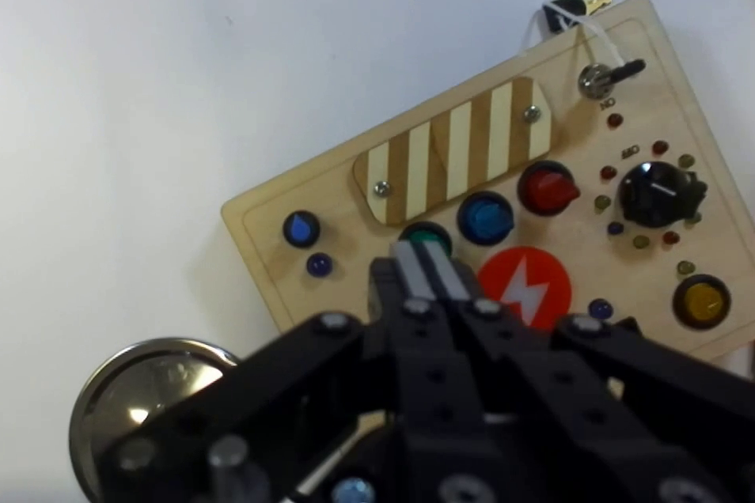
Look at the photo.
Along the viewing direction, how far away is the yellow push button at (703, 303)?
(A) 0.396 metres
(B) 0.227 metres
B
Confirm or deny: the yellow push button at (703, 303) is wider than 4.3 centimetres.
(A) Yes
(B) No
B
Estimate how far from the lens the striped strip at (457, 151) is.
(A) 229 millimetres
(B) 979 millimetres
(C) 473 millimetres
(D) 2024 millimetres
A
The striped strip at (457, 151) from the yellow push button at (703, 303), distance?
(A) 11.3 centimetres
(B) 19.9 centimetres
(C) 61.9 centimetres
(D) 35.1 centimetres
A
